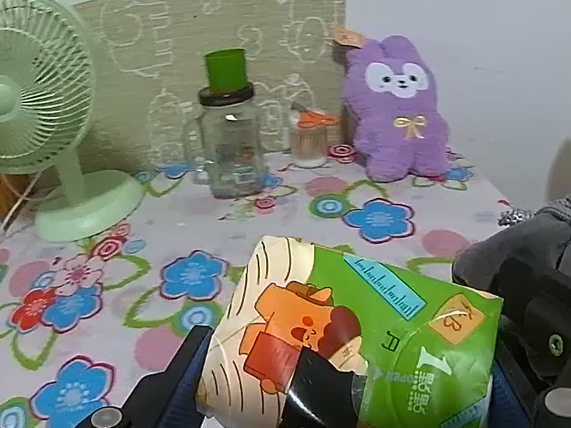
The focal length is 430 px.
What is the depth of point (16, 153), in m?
0.377
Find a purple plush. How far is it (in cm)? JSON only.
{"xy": [390, 86], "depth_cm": 57.0}
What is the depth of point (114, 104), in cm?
58.4
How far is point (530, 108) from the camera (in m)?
0.748
